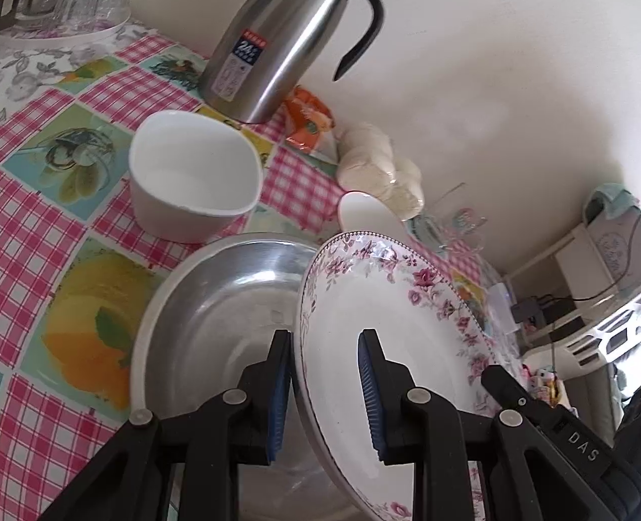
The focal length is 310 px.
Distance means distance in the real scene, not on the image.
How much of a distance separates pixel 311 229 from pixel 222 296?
169 mm

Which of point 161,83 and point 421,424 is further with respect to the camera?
point 161,83

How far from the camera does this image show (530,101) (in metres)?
0.439

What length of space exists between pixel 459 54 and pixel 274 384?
1.861 ft

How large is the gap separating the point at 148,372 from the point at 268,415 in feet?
0.292

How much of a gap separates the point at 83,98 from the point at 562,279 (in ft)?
3.821

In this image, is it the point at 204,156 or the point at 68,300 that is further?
the point at 204,156

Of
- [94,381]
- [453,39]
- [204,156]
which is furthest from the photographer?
[453,39]

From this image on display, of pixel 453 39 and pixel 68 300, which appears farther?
pixel 453 39

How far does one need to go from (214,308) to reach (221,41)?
339 mm

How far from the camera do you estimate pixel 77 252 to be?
17.6cm

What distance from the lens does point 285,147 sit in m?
0.406

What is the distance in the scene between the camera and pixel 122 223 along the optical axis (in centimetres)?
21.2

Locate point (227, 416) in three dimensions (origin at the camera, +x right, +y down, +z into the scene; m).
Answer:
(-0.024, 0.039, 0.069)

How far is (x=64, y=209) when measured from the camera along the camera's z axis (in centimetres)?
18.0

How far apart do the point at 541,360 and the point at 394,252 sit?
0.648 m

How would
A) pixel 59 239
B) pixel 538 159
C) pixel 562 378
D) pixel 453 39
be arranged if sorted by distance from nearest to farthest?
pixel 59 239 < pixel 453 39 < pixel 538 159 < pixel 562 378

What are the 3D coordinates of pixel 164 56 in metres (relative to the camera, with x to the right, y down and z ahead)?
(-0.237, -0.307, 0.347)

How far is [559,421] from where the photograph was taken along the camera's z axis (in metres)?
0.110

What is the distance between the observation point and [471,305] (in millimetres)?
517

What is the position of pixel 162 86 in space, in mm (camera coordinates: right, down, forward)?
(-207, -228, 319)

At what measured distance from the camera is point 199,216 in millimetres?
198

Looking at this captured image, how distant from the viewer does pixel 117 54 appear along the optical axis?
11.48 inches
